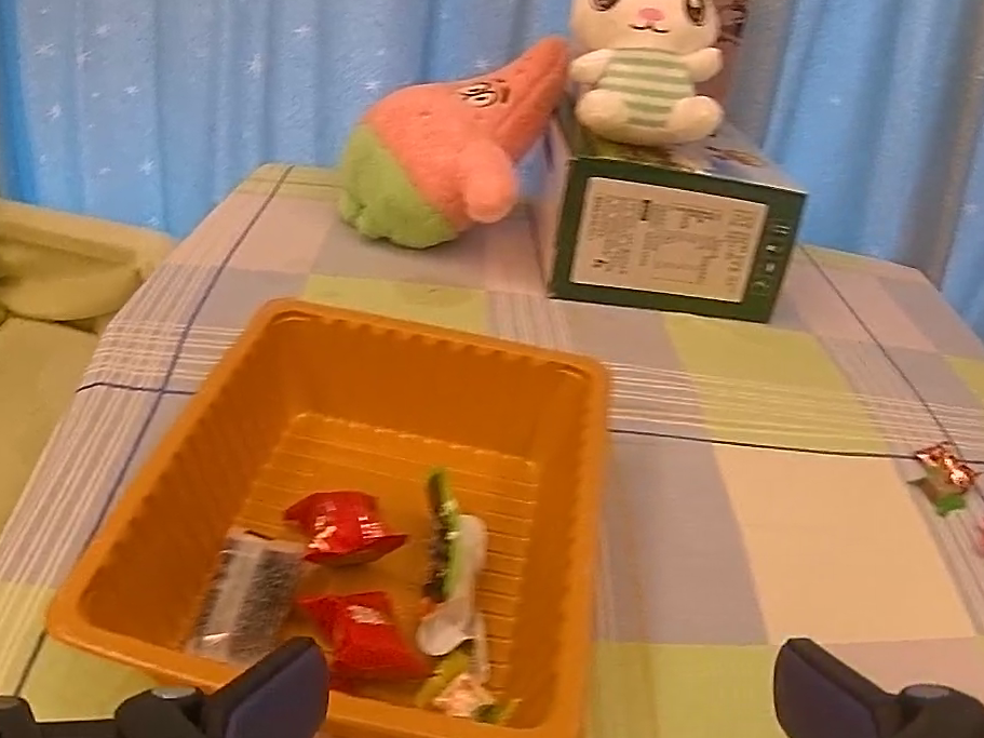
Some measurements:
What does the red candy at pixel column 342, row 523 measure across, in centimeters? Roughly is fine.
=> Approx. 4 centimeters
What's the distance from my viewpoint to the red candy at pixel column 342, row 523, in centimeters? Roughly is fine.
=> Approx. 38 centimeters
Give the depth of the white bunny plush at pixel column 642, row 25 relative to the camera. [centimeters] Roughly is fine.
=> Approx. 57 centimeters
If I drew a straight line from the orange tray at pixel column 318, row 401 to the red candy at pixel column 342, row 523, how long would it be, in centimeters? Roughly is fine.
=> Approx. 14 centimeters
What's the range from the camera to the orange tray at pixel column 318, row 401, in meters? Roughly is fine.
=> Approx. 0.49 meters
